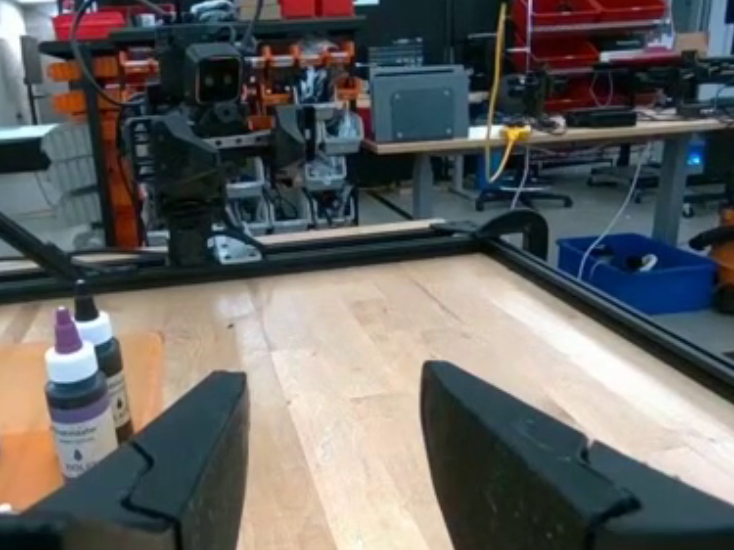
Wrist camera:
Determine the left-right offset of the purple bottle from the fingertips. left: 12.4 cm
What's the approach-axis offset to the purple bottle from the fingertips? roughly 21.7 cm
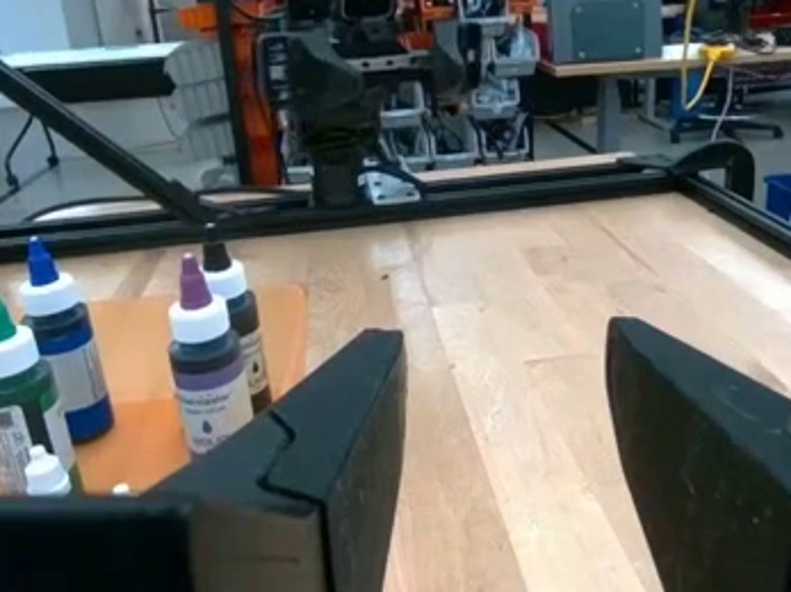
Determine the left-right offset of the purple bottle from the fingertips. left: 12.4 cm
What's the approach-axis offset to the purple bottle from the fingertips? roughly 21.7 cm
